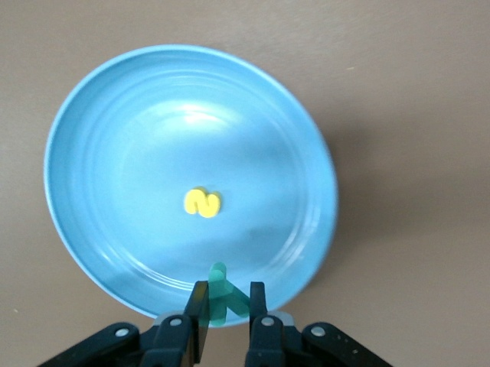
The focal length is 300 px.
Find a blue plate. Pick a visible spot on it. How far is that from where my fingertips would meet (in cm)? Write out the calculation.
Where the fingertips would meet: at (228, 298), depth ≈ 16.4 cm
Blue plate: at (99, 115), depth ≈ 19.8 cm
Ahead = object depth - fingertip depth = 19.8 - 16.4 = 3.4 cm
Right of the fingertips ≈ -8.9 cm
Down from the fingertips ≈ -11.0 cm
Total distance = √(ahead² + right² + down²) = √(3.4² + (-8.9)² + (-11.0)²) = 14.6 cm
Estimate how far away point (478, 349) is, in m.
0.23
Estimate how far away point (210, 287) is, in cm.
15.3
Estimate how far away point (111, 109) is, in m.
0.20
